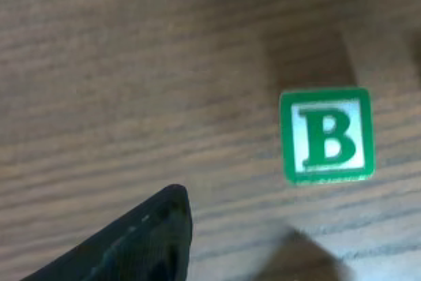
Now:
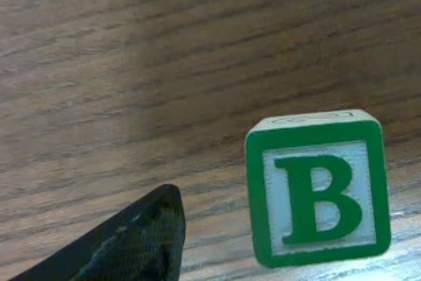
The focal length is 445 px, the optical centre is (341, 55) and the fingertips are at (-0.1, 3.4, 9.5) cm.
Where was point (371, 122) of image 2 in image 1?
[364, 89]
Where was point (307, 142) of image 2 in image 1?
[321, 99]
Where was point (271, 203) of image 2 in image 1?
[296, 138]
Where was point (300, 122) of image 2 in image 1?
[316, 89]
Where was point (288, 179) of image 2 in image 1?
[307, 123]
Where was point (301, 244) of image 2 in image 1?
[315, 166]
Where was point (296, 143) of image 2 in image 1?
[314, 100]
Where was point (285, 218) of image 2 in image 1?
[304, 149]
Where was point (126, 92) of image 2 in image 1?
[187, 71]
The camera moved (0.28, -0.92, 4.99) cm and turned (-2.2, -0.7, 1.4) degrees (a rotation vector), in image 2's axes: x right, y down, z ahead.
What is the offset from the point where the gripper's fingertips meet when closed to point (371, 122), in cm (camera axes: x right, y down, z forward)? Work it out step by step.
In image 1: (364, 89)
Lens distortion: small
Corrected for the turn = (364, 89) rotated by (2.2, 0.7, -1.4) degrees = (370, 71)
Disparity in y = 71 − 122 = -51 px
Pixels from centre = 71 − 55 = 16 px
Depth = (focal length × move down − pixels from centre × move ahead) ÷ disparity = (445 × (-0.92) − 16 × 4.99) ÷ (-51) = (-409.4 − 79.84) ÷ (-51) = -489.24 ÷ (-51) = 9.6 cm
Right of the camera = (x − centre x) × depth ÷ focal length = (371 − 341) × 9.6 ÷ 445 = 0.6 cm
Down from the camera = (y − centre y) × depth ÷ focal length = (122 − 55) × 9.6 ÷ 445 = 1.4 cm
From the fingertips = (right, down, depth) − fingertips = (0.6, 1.4, 9.6) − (-0.1, 3.4, 9.5) = (0.7, -2.0, 0.1) cm
Would closing now pinch that exact spot? maybe
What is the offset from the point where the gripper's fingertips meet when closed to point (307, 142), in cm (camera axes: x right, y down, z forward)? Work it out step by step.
In image 1: (321, 99)
Lens distortion: small
Corrected for the turn = (321, 99) rotated by (2.2, 0.7, -1.4) degrees = (327, 82)
Disparity in y = 82 − 142 = -60 px
Pixels from centre = 82 − 55 = 27 px
Depth = (focal length × move down − pixels from centre × move ahead) ÷ disparity = (445 × (-0.92) − 27 × 4.99) ÷ (-60) = (-409.4 − 134.73) ÷ (-60) = -544.13 ÷ (-60) = 9.1 cm
Right of the camera = (x − centre x) × depth ÷ focal length = (307 − 341) × 9.1 ÷ 445 = -0.7 cm
Down from the camera = (y − centre y) × depth ÷ focal length = (142 − 55) × 9.1 ÷ 445 = 1.8 cm
From the fingertips = (right, down, depth) − fingertips = (-0.7, 1.8, 9.1) − (-0.1, 3.4, 9.5) = (-0.6, -1.6, -0.4) cm
Would closing now pinch that exact spot? maybe
